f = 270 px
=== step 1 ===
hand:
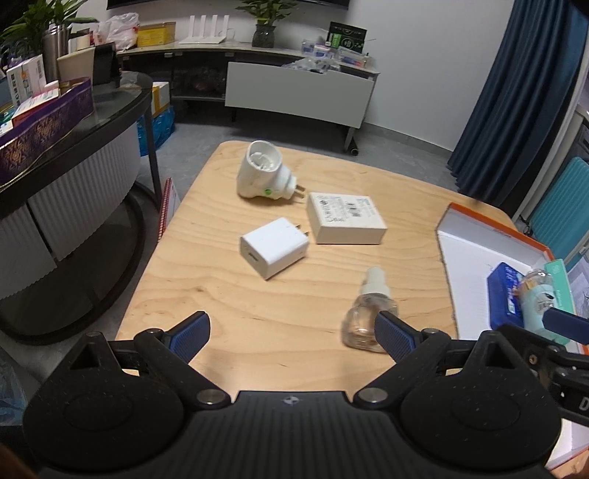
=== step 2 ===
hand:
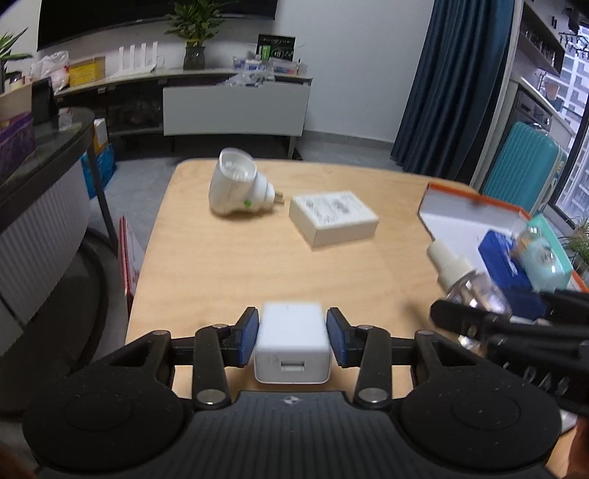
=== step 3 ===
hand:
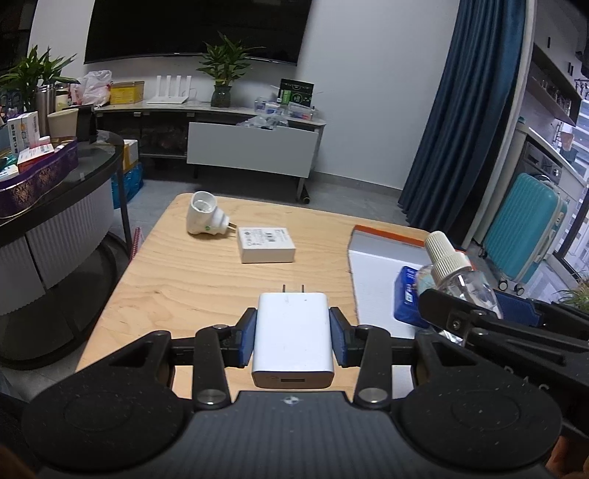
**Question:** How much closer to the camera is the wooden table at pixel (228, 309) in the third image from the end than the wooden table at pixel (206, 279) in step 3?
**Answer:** 0.115 metres

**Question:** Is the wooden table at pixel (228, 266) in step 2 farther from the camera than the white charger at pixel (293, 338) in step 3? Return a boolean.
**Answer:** true

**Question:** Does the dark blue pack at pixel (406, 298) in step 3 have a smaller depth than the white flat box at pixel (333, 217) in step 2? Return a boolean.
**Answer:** false

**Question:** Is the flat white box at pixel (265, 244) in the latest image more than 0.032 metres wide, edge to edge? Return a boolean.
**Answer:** true

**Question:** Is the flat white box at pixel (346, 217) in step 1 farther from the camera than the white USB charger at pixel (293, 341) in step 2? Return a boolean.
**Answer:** true

